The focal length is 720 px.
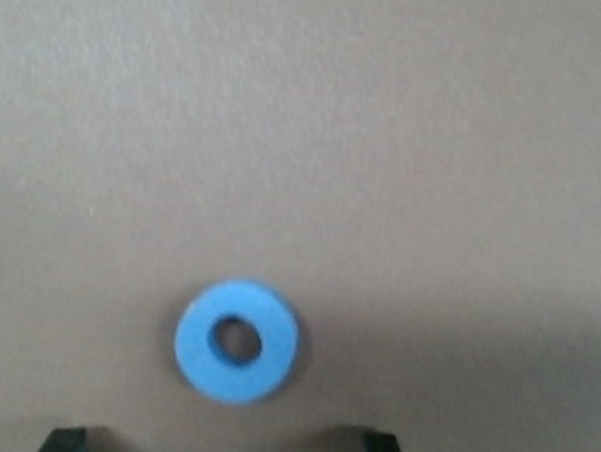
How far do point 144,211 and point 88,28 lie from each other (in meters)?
0.04

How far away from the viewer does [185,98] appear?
15.8 cm

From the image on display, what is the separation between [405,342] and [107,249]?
2.70 inches

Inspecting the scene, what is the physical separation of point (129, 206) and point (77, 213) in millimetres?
12

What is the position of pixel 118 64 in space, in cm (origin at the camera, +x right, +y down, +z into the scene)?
(-4.0, -3.6, 15.8)

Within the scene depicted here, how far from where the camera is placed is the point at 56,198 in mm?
159

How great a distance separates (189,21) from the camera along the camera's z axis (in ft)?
0.52

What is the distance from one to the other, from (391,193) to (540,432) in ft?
0.20

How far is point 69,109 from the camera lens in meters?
0.16

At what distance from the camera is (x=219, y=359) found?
0.15m

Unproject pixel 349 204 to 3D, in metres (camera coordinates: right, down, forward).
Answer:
(0.011, -0.005, 0.157)

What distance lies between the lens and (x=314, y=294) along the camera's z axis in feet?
0.52

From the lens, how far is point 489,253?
15.7 cm

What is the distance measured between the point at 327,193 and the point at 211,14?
4.7 centimetres

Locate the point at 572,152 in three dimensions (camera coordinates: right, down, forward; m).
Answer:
(0.058, -0.016, 0.155)

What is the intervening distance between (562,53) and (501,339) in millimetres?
63

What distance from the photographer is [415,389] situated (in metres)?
0.16

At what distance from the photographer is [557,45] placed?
0.15 metres
